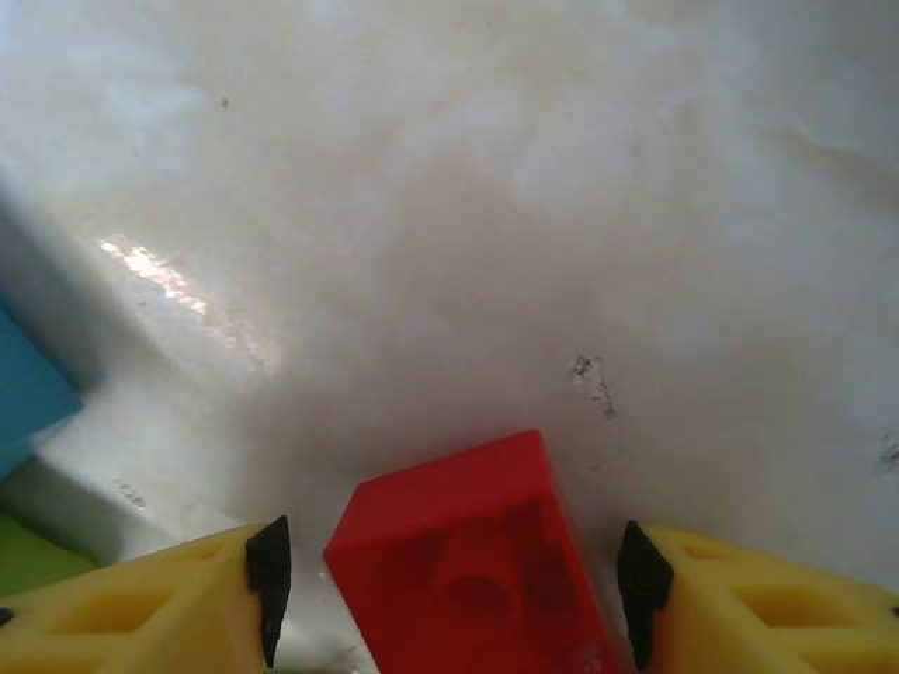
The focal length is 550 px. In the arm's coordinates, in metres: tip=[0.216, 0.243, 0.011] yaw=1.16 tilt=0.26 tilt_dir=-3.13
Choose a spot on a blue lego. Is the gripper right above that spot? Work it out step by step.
Blue lego: pixel (28, 400)
Where the gripper would land: (453, 551)
Gap right in the image ~ -0.065 m
Gap up in the image ~ 0.029 m
Image right, in the arm's axes = (cos(yaw), sin(yaw)) = (cos(1.16), sin(1.16)) = (0.399, 0.917)
Image up, in the arm's axes = (-sin(yaw), cos(yaw)) = (-0.917, 0.399)
Move = gap right * image right + gap up * image up = -0.065 * (0.399, 0.917) + 0.029 * (-0.917, 0.399) = (-0.053, -0.048) m
New position = tip + move = (0.216, 0.243) + (-0.053, -0.048) = (0.163, 0.195) m
Distance to move = sqrt((-0.053)**2 + (-0.048)**2) = 0.072 m
Lined up (within 0.02 m)? 0.072 >= 0.02, so no
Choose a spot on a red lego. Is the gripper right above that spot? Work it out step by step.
Red lego: pixel (450, 535)
Where the gripper would land: (453, 551)
Gap right in the image ~ 0.002 m
Gap up in the image ~ 0.014 m
Image right, in the arm's axes = (cos(yaw), sin(yaw)) = (cos(1.16), sin(1.16)) = (0.399, 0.917)
Image up, in the arm's axes = (-sin(yaw), cos(yaw)) = (-0.917, 0.399)
Move = gap right * image right + gap up * image up = 0.002 * (0.399, 0.917) + 0.014 * (-0.917, 0.399) = (-0.012, 0.007) m
New position = tip + move = (0.216, 0.243) + (-0.012, 0.007) = (0.204, 0.250) m
Distance to move = sqrt((-0.012)**2 + 0.007**2) = 0.014 m
Lined up (within 0.02 m)? 0.014 < 0.02, so yes
